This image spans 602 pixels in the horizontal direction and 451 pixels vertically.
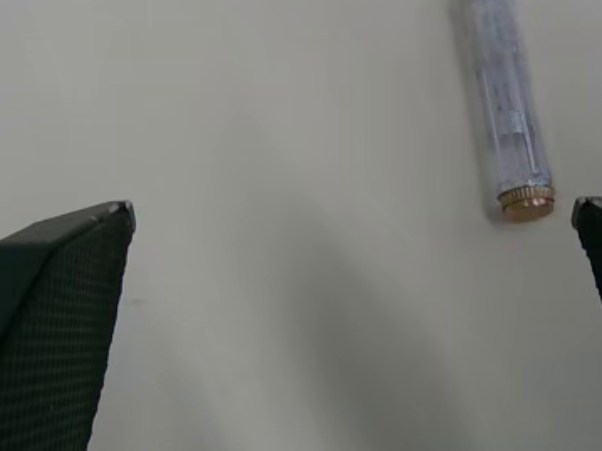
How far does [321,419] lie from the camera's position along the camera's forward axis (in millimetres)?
163

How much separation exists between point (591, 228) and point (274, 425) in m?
0.097

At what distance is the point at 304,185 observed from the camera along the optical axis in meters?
0.184

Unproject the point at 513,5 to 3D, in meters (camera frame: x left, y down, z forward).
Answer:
(-0.062, -0.064, 0.185)

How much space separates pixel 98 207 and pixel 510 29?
0.441ft

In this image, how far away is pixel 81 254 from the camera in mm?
81

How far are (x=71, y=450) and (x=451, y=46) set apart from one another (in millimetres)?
152

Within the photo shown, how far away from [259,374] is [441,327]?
4.7 centimetres

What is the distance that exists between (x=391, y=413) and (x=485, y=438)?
22 millimetres

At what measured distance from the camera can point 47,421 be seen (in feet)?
0.234

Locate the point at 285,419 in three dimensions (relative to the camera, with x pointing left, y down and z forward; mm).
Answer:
(4, 47, 164)

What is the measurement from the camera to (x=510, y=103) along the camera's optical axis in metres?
0.174

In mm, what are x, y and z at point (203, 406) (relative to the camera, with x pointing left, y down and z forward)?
(24, 44, 167)

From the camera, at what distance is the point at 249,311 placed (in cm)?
17.4

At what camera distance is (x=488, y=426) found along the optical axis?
0.150m

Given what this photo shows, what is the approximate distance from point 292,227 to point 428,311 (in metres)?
0.042

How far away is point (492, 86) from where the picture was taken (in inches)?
6.96

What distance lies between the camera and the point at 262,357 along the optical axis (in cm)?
17.0
